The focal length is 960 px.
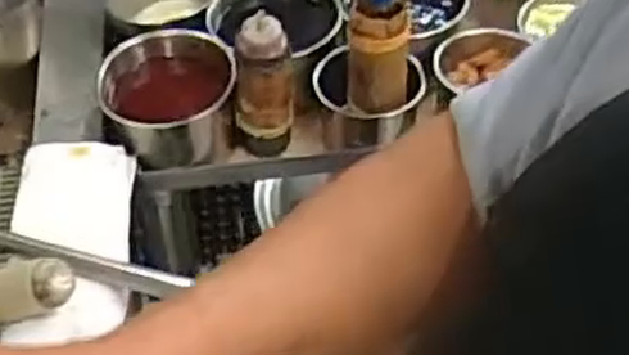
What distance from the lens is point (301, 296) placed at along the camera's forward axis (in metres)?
0.43

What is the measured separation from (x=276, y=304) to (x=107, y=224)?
638mm

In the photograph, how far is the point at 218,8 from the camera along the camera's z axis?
1.15 m

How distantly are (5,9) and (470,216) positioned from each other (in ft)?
2.48

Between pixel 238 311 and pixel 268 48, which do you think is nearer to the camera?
pixel 238 311

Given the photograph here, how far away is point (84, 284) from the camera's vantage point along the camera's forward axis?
0.89m

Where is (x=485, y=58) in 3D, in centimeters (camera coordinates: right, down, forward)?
(20.2, -14.0, 115.8)

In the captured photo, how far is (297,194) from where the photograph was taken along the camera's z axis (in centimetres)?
130.8

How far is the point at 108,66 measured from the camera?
1086 millimetres

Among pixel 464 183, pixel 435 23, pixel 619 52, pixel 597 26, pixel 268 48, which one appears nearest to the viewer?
pixel 619 52

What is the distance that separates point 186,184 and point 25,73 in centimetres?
26.0

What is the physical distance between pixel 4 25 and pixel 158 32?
172 millimetres

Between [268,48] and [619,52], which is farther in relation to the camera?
[268,48]

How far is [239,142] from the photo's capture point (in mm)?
1111

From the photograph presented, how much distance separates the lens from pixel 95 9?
1.21 m

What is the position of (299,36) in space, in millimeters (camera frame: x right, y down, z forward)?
(-19, -170, 1182)

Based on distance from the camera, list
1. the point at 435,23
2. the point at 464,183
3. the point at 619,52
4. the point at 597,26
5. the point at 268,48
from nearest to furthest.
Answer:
the point at 619,52 → the point at 597,26 → the point at 464,183 → the point at 268,48 → the point at 435,23

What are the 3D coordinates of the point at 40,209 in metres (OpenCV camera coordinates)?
(-0.295, 0.034, 1.024)

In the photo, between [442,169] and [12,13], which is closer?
[442,169]

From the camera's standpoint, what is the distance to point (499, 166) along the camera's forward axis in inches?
17.60

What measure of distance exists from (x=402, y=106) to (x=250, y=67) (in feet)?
0.58

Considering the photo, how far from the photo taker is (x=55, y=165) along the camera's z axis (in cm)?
102.5

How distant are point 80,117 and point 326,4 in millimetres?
320
